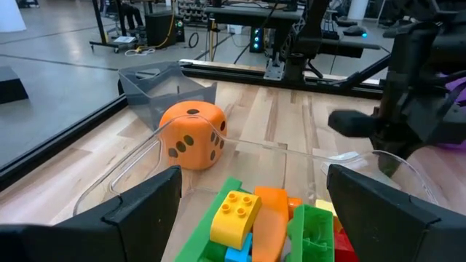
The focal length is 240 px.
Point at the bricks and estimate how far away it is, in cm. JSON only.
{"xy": [262, 222], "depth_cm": 23.9}
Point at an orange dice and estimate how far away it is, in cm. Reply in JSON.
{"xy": [193, 135], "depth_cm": 31.8}
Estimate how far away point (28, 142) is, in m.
1.830
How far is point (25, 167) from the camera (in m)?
0.336
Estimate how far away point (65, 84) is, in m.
2.795
